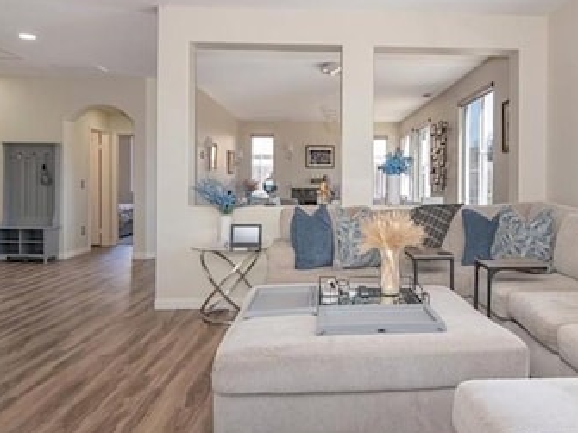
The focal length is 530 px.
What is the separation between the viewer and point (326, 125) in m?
12.1

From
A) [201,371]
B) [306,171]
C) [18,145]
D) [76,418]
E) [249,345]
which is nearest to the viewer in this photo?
[249,345]

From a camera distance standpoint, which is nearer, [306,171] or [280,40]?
[280,40]

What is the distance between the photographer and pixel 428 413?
2159mm

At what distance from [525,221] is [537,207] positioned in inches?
14.7

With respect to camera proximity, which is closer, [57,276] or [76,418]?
[76,418]

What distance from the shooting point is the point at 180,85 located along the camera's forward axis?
15.7 ft

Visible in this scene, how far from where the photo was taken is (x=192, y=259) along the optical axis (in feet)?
16.2

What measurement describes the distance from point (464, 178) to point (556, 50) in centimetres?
323

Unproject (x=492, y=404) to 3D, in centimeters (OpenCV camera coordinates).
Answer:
(60, 55, 151)

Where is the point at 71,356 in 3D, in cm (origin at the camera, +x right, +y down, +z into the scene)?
(-138, 89, 367)

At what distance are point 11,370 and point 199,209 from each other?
195cm

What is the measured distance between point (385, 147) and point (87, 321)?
9.41 metres

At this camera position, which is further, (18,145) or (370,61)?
(18,145)

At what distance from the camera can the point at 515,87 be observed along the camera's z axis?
4.81m

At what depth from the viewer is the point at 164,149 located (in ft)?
15.8

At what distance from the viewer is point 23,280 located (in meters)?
6.48

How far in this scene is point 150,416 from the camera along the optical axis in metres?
2.69

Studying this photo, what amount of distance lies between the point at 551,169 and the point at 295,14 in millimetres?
2765

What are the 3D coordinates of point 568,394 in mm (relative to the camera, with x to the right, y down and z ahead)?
(852, 540, 1547)

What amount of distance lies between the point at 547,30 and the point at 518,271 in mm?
2507

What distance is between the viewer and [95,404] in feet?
9.40

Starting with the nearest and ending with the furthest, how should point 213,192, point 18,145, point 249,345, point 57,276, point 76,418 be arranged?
point 249,345, point 76,418, point 213,192, point 57,276, point 18,145
